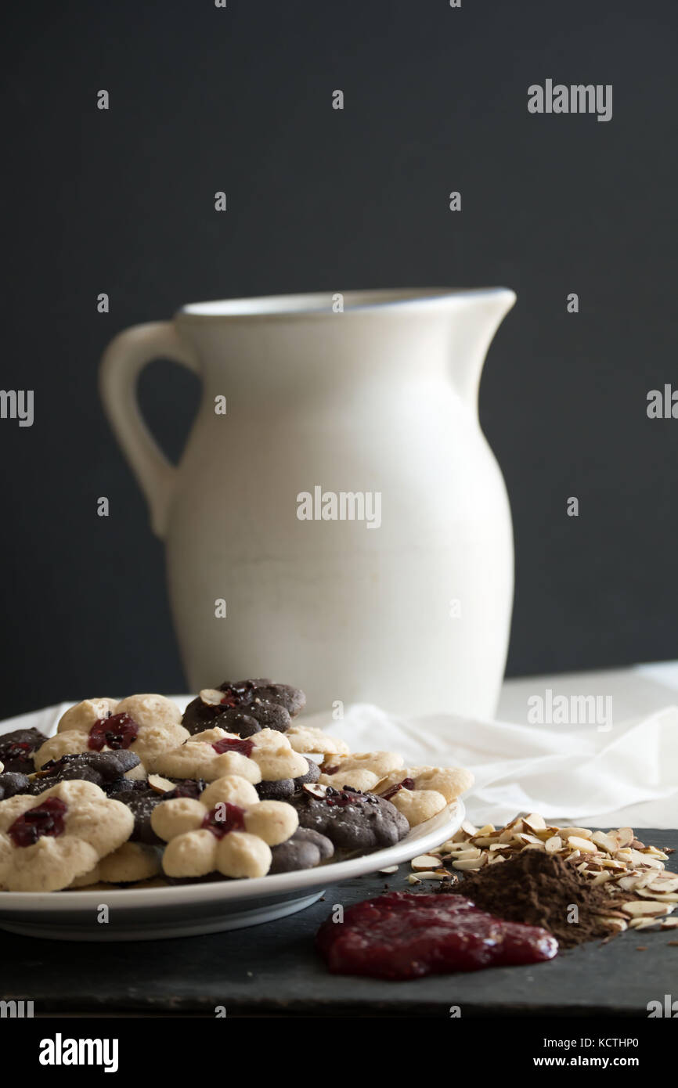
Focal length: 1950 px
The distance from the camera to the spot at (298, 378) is 876 mm.
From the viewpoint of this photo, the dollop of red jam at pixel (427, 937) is 576 mm away.
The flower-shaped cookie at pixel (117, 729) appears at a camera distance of 652 mm.
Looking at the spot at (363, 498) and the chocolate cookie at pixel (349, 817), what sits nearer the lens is the chocolate cookie at pixel (349, 817).
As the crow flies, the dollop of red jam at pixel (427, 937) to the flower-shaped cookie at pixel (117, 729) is 137 mm.
